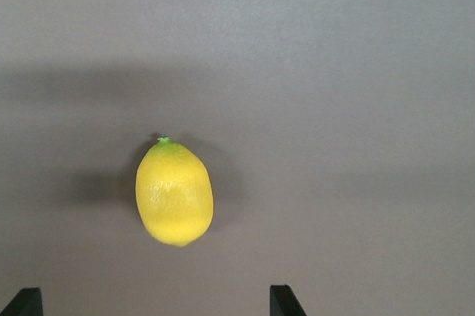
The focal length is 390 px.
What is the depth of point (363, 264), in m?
0.38
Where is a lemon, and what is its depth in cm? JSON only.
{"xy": [174, 196], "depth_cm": 30.3}
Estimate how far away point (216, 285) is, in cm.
39.1
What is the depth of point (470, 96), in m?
0.34
